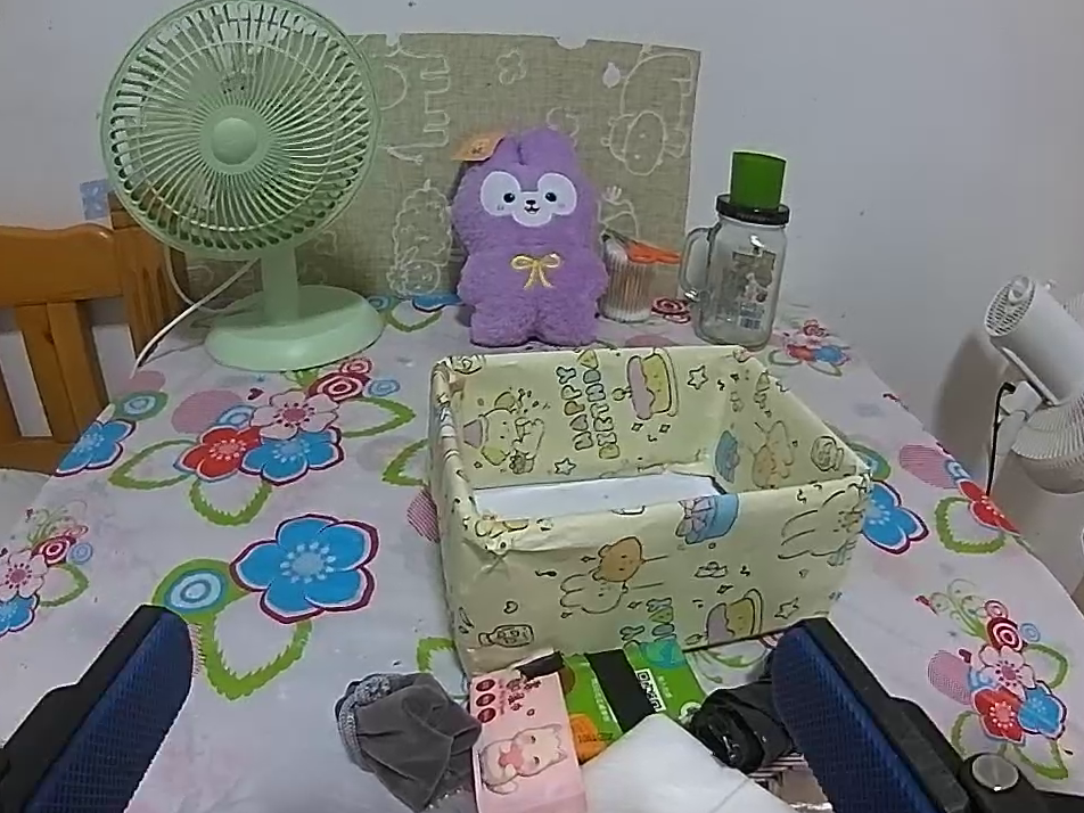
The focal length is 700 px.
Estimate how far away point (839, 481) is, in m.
0.290
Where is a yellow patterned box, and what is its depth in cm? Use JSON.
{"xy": [740, 559], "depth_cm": 29.5}
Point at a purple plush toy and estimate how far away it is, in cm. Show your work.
Position in the image: (525, 210)
Edge pixels: (464, 243), (595, 234)
Size in the image = √((595 − 464)² + (243 − 234)²) = 131 px
Actual size ≈ 12.5 cm
Distance = focal length × actual size ÷ size in the image = 700 × 12.5 ÷ 131 = 66.8 cm
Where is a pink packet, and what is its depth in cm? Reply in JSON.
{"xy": [531, 780], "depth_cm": 23.1}
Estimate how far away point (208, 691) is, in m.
0.304
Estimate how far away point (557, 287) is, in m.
0.630
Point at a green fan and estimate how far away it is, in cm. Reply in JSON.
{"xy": [240, 112], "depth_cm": 45.5}
